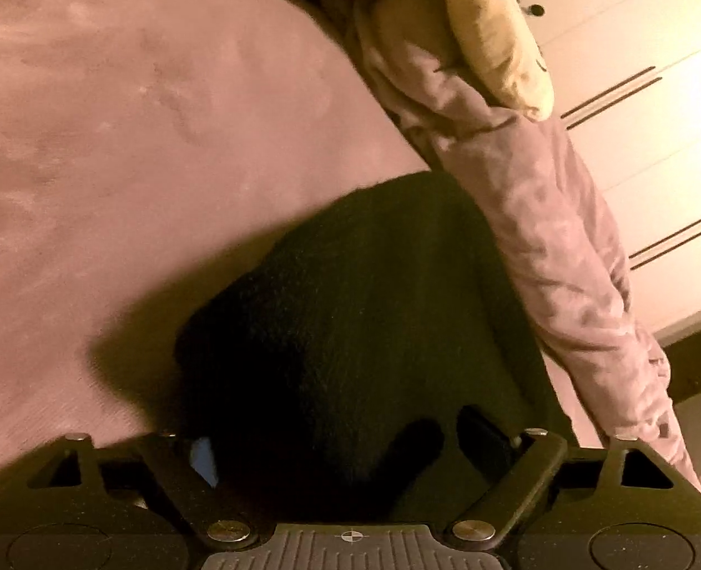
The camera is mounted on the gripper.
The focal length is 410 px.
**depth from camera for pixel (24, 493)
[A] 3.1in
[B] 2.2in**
[B]

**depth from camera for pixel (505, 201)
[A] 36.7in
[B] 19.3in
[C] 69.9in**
[B]

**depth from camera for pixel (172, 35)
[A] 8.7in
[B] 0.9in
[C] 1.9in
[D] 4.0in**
[A]

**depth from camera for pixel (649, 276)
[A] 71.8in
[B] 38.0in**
[A]

